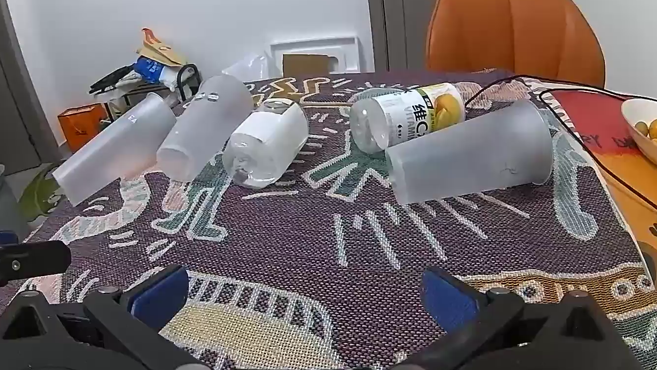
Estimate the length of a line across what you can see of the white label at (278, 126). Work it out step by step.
Actual size ≈ 6.9 cm
Opposite edges: (252, 113), (305, 140)
Apparent size = √((305 - 252)² + (140 - 113)²) = 59 px
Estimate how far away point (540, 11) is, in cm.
69.5
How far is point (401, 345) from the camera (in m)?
0.222
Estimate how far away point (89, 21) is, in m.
1.921
